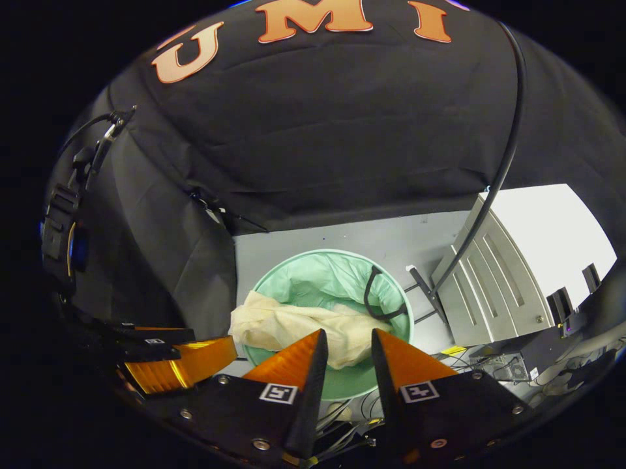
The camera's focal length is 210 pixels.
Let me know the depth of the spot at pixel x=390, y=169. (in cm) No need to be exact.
The depth is 80 cm.

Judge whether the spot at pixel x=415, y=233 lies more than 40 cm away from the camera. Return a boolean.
True

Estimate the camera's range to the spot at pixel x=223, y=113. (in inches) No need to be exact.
Depth: 23 in.

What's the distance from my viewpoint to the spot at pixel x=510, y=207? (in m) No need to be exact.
About 0.32 m.

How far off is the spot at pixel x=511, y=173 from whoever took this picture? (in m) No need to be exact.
I'd estimate 0.68 m.

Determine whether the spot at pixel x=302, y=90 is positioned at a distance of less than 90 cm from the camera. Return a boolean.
True

